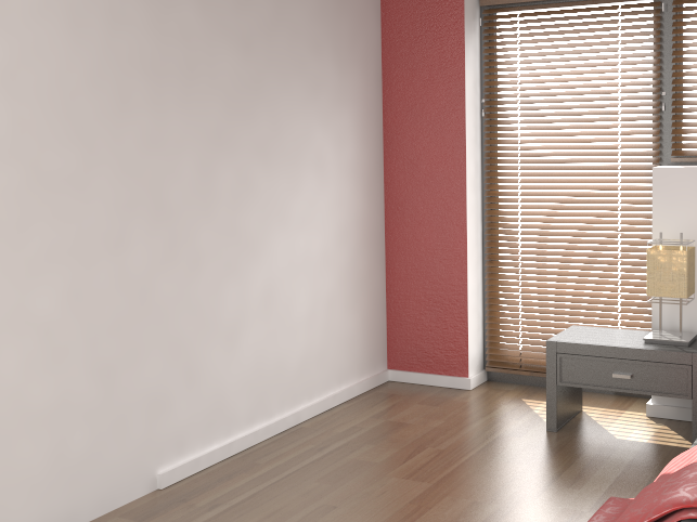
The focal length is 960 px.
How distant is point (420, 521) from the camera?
11.3 feet

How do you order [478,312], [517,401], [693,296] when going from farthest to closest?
[478,312] > [517,401] > [693,296]

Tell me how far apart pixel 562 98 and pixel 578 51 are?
0.25 m

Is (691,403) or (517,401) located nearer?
(691,403)

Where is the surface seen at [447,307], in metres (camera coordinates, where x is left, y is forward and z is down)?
(-0.54, 5.22, 0.25)

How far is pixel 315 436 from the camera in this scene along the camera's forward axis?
4.45 m

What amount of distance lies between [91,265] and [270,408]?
133 centimetres

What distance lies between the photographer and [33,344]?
10.7 ft

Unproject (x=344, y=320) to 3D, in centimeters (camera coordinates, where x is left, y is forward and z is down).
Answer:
(2, 502, 31)

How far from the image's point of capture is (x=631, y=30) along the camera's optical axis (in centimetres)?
477

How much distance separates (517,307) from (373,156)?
114 cm

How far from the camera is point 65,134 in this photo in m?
3.34

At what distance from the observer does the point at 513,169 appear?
5.11 m

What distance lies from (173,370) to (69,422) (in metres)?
0.55

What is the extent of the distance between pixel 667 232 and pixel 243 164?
1999 millimetres

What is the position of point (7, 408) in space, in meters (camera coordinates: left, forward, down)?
(1.11, 3.20, 0.48)

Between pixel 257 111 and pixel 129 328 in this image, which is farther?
pixel 257 111

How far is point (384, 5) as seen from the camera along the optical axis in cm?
520

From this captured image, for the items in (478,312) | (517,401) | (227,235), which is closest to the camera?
(227,235)

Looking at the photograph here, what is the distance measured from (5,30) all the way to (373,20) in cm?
245

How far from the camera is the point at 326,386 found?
4.90 metres

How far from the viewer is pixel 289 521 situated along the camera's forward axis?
3478 millimetres

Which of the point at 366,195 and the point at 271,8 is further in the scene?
the point at 366,195
